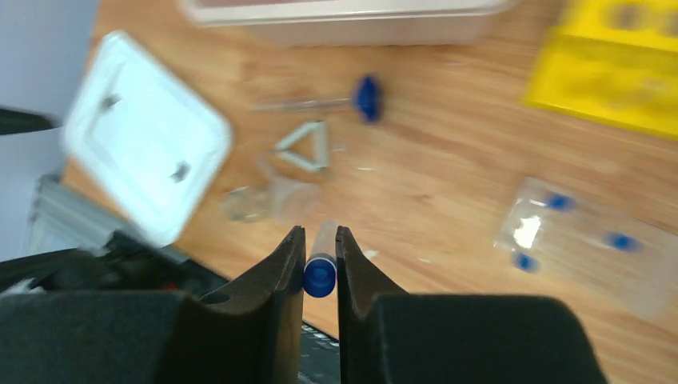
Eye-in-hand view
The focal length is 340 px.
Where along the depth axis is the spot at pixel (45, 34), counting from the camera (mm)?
That's 547 mm.
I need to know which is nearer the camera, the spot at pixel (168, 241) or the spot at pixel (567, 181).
The spot at pixel (567, 181) is closest.
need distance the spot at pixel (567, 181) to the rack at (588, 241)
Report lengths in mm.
About 61 mm.
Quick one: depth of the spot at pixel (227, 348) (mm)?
It's roughly 49 mm from the lens.
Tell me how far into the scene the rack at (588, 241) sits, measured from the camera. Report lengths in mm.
The depth is 332 mm.
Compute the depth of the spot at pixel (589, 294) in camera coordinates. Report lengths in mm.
I'd estimate 334 mm.
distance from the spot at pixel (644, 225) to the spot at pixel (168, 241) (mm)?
roughly 570 mm
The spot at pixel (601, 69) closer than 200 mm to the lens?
No
